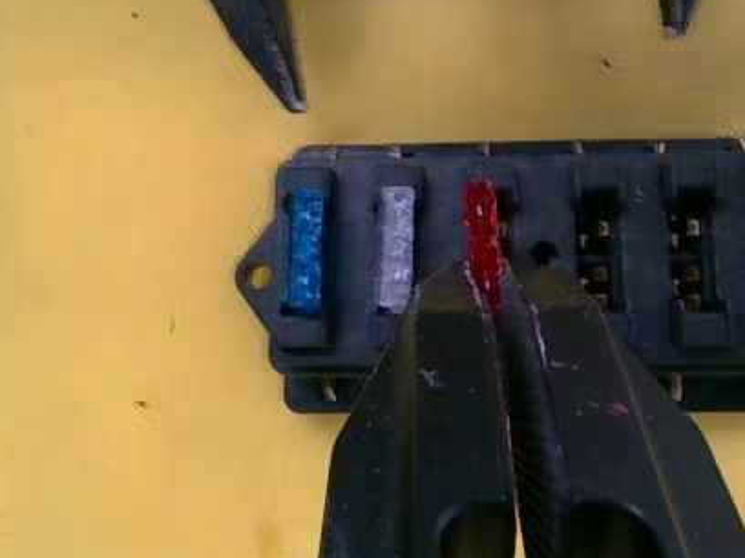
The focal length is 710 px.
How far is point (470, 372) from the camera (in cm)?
6.9
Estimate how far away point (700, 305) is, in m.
0.118
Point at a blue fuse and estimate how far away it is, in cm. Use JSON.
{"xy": [307, 206], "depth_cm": 12.1}
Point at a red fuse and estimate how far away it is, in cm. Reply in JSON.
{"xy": [486, 261], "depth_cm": 10.6}
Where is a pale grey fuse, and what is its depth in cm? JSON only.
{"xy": [397, 199], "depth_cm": 12.1}
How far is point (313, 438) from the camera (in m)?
0.135
